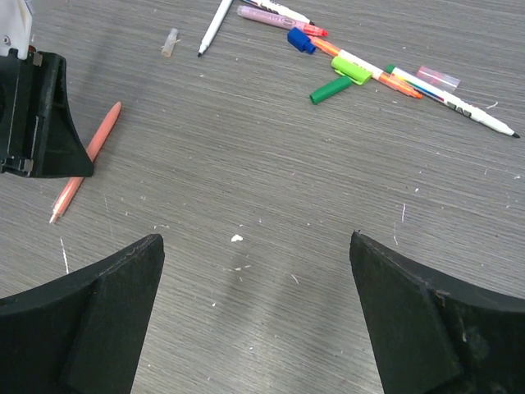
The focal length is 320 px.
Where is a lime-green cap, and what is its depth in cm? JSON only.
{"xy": [343, 67], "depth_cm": 32.3}
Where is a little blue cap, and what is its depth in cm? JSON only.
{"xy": [298, 38], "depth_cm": 33.7}
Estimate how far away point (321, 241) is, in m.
0.292
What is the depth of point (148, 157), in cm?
33.7
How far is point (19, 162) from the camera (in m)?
0.240
